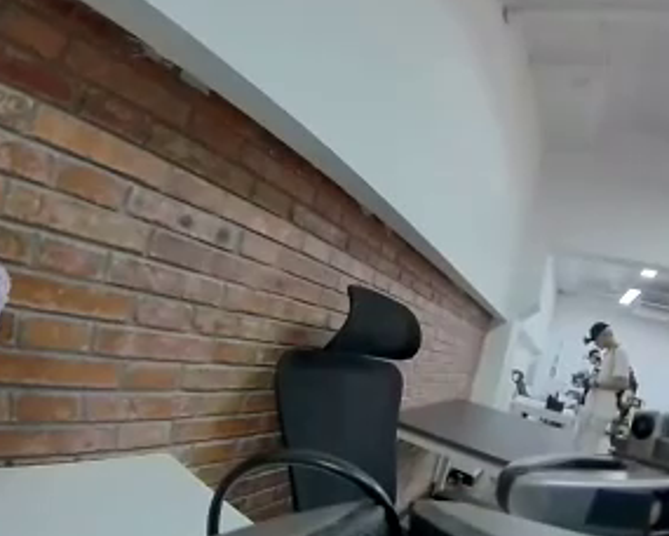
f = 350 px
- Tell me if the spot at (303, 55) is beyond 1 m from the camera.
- no
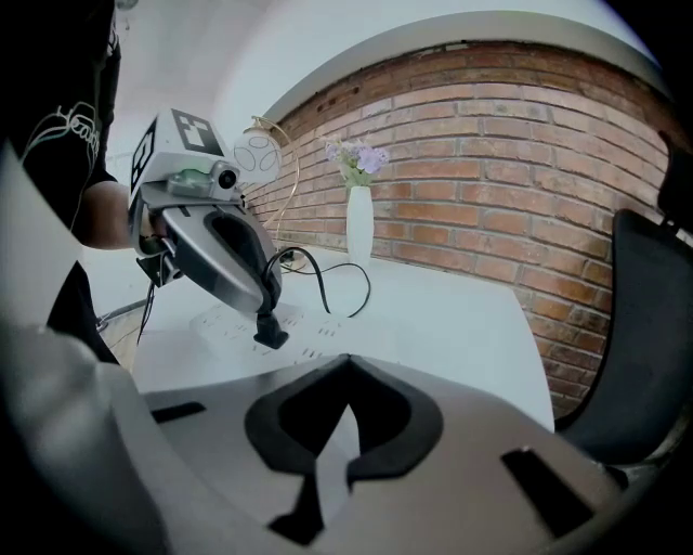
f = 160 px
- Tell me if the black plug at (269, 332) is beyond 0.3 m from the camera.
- no
